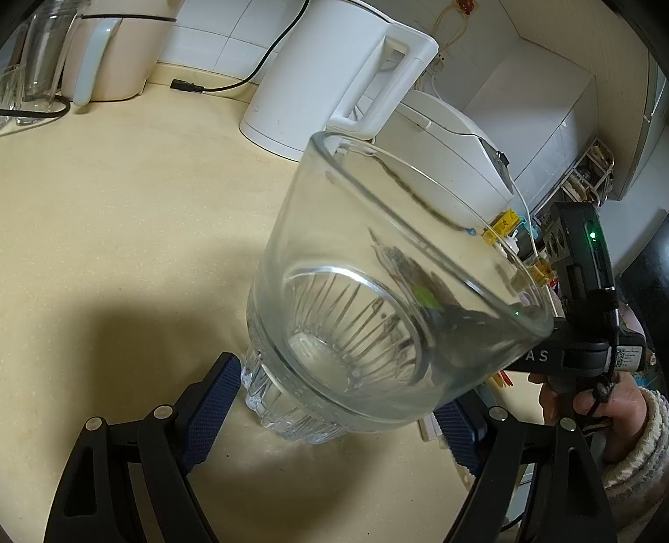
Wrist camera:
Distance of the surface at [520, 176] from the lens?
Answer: 55.3 centimetres
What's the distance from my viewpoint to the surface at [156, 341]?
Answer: 10.7 centimetres
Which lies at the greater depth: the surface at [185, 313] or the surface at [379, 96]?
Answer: the surface at [379, 96]
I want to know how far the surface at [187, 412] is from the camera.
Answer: 6.5 centimetres
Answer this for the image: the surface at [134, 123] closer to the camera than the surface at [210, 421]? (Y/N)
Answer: N
